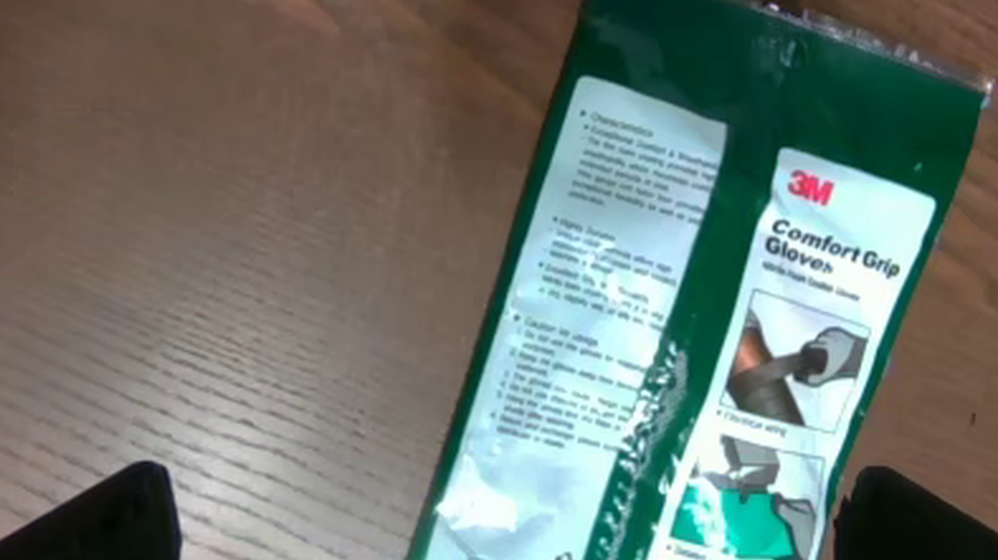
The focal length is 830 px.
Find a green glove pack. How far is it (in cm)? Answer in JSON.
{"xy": [753, 153], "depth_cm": 26.3}
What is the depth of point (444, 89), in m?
0.267
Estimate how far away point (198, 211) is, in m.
0.260
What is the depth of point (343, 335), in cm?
26.7
